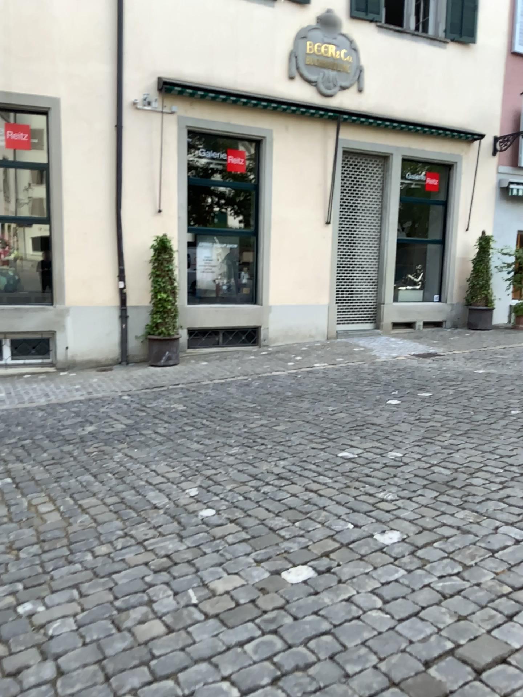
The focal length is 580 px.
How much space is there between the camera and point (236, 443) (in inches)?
195

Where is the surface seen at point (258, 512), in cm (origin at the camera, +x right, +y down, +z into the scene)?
(-2, 99, 345)

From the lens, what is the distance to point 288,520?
10.8 ft

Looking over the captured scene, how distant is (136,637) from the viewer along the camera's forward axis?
7.50 ft

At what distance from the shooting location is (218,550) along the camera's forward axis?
2.99 meters

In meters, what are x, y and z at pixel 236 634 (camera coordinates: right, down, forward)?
(-0.10, 1.13, 2.26)

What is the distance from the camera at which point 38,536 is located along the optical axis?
3.31 metres

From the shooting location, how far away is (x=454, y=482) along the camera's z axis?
3748 mm

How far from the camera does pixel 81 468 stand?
453 cm

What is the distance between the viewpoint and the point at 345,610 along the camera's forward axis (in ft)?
7.79

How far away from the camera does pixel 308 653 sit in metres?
2.12

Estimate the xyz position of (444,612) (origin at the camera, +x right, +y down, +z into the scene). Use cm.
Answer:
(73, 107, 232)

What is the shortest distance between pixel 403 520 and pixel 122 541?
1556mm

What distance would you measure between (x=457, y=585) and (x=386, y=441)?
227cm

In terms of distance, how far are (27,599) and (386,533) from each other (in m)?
1.78

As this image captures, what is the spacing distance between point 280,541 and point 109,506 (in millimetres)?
1279
